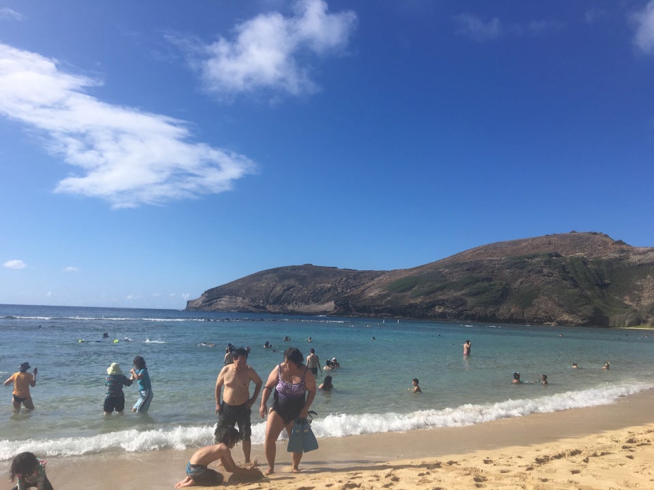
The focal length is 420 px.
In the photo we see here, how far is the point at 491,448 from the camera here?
7984 mm

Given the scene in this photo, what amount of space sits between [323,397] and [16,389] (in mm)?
8007

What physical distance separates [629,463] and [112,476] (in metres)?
7.89

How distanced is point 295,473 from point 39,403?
28.5ft

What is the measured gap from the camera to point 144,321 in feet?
254

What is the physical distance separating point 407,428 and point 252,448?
3651mm

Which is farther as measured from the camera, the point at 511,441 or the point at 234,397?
the point at 511,441

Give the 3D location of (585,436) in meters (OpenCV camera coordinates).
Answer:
(5.45, 4.04, 8.94)

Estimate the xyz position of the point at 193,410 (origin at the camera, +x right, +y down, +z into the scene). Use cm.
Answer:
(-339, 422, 1078)

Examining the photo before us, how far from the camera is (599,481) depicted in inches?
224

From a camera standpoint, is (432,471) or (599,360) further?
(599,360)

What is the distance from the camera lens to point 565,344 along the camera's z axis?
40656 mm

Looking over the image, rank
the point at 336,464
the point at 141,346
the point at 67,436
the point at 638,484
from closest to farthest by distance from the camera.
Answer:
the point at 638,484 → the point at 336,464 → the point at 67,436 → the point at 141,346

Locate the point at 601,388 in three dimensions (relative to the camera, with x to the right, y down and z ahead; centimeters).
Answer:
(1034, 541, 1599)

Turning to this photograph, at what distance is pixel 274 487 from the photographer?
5.71 metres

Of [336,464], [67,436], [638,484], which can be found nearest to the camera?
[638,484]

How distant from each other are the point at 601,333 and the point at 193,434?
2847 inches

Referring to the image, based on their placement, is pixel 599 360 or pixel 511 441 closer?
pixel 511 441

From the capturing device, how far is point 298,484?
18.9ft

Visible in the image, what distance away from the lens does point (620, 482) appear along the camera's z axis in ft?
18.4

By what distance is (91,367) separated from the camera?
1841cm

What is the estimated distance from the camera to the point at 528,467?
252 inches

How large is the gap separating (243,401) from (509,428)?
6.60 metres
